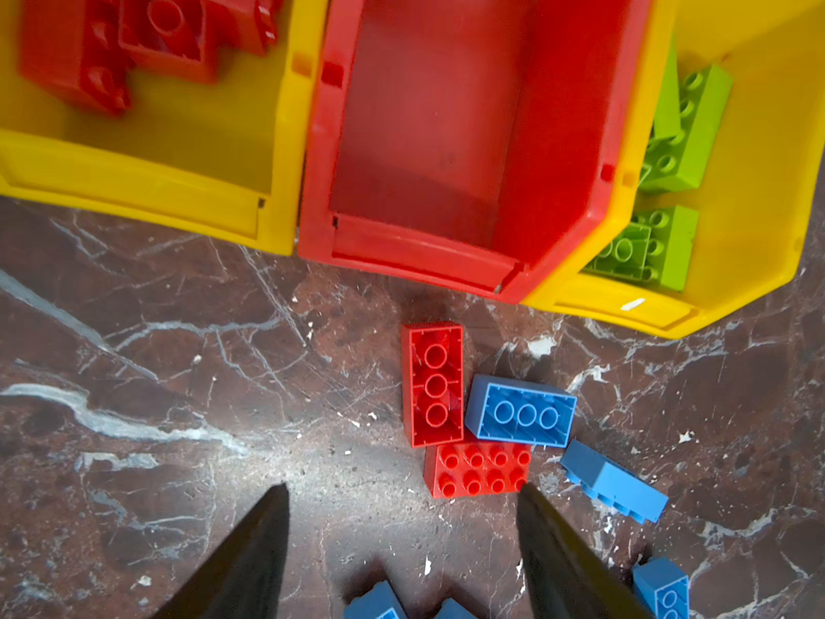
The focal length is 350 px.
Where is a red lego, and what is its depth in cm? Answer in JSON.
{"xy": [429, 342], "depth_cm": 19.4}
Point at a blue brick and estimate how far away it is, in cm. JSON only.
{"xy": [515, 411], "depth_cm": 21.2}
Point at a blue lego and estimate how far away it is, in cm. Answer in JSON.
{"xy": [608, 482], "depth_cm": 22.4}
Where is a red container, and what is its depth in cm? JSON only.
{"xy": [471, 97], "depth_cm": 20.1}
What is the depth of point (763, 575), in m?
0.323
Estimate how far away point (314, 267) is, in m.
0.194
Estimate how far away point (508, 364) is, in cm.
23.2
